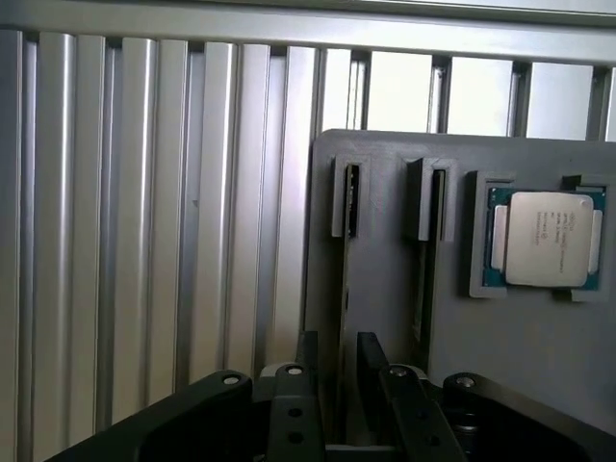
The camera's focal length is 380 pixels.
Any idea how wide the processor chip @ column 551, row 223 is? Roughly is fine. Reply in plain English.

Approximately 4 cm.

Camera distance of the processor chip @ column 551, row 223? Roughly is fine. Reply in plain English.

The camera is 17 cm from the processor chip @ column 551, row 223.

